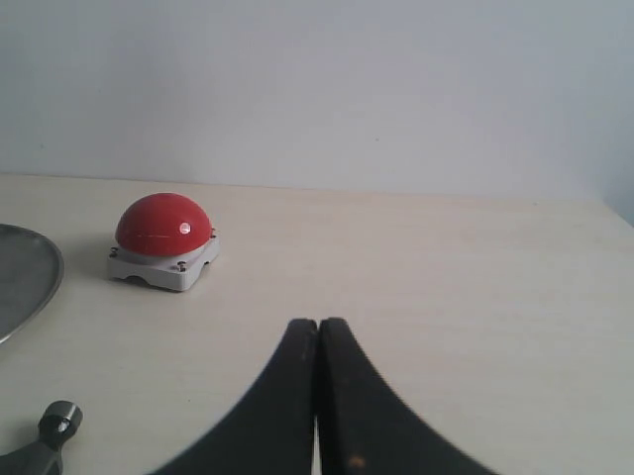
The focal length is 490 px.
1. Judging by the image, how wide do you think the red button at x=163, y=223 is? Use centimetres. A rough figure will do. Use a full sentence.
The width across the red button at x=163, y=223 works out to 8 centimetres.
